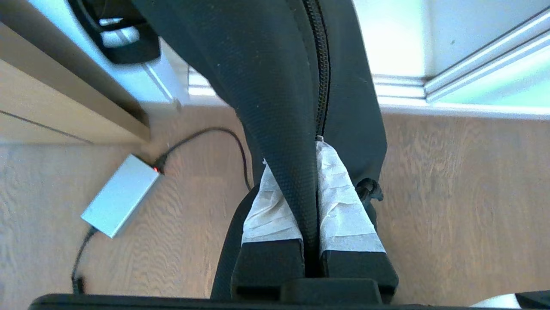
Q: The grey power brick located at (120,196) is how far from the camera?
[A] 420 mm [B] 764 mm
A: [B]
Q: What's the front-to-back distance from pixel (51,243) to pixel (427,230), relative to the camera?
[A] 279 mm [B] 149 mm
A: [B]
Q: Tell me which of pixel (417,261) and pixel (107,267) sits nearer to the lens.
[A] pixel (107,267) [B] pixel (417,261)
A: [A]
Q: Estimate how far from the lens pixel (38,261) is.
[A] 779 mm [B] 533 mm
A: [A]
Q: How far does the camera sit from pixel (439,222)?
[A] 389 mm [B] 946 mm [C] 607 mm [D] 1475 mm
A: [B]
